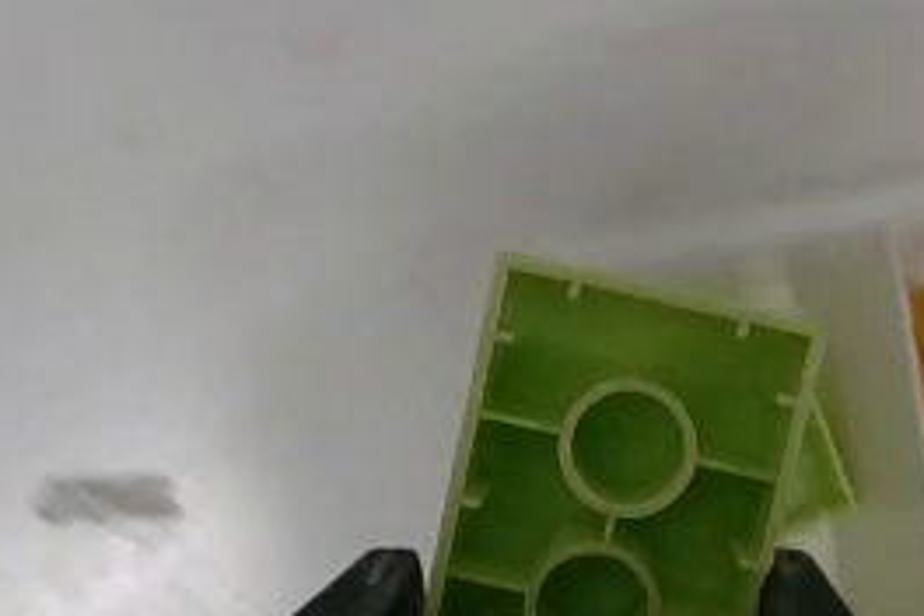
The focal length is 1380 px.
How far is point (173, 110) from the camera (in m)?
0.318
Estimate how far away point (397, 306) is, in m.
0.329
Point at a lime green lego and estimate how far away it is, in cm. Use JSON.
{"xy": [614, 526], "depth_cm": 13.7}
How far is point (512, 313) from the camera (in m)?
0.138
